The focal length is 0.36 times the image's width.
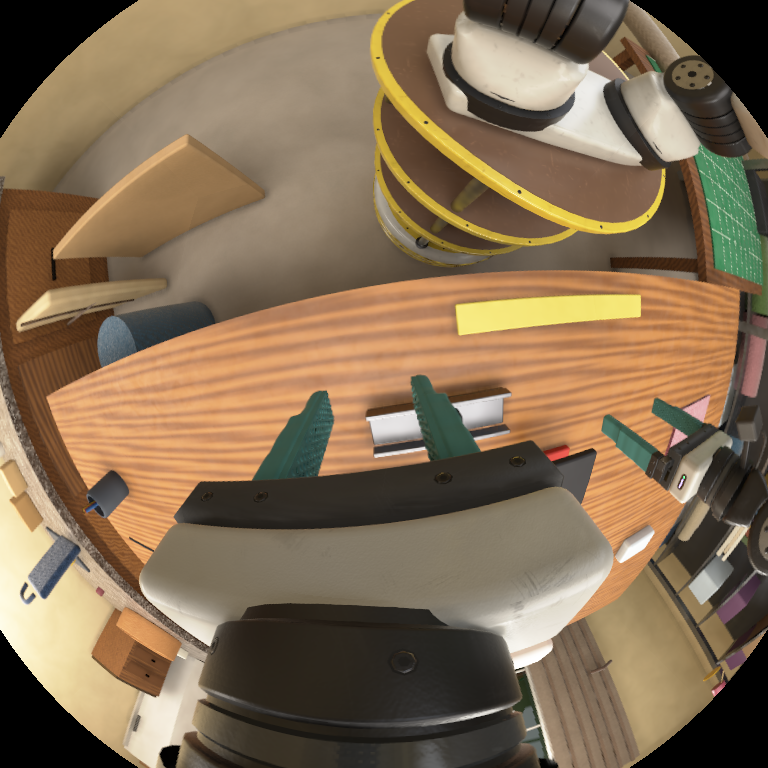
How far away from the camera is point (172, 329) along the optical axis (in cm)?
84.8

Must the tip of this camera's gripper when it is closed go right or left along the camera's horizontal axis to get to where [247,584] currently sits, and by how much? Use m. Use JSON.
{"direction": "left", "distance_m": 0.018}

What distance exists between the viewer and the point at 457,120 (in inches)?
8.74

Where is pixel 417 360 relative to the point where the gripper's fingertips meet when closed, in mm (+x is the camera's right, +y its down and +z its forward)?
(62, -48, 253)

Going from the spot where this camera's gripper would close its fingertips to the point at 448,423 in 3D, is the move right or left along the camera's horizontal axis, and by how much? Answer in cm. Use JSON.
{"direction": "right", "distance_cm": 3.6}

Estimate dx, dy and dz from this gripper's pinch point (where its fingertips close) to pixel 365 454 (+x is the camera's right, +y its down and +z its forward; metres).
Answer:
(-0.026, 0.120, 0.311)

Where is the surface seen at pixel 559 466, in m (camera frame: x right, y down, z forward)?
(0.274, 0.129, 0.355)

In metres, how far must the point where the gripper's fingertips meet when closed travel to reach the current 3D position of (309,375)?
0.284

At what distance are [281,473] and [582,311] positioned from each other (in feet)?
1.750

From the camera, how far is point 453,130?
0.228 m

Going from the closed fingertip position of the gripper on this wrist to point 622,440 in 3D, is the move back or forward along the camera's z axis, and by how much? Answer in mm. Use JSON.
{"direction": "forward", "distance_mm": 46}

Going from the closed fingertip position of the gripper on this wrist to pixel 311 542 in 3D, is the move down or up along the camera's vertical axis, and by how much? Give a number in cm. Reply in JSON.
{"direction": "down", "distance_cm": 2.3}

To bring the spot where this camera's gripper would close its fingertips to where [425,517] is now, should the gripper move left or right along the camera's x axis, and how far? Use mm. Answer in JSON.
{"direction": "right", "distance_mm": 18}

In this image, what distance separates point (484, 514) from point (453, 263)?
3.418 ft

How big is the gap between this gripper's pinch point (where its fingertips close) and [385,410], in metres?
0.249

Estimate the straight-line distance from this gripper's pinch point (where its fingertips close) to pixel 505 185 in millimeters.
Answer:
309

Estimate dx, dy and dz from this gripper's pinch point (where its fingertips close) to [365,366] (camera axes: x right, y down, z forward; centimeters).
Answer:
(-2.1, -3.9, 25.5)

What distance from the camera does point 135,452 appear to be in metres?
0.503

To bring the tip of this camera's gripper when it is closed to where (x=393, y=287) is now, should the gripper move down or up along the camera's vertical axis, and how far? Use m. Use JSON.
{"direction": "up", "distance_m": 0.157}

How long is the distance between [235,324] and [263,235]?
2.962ft
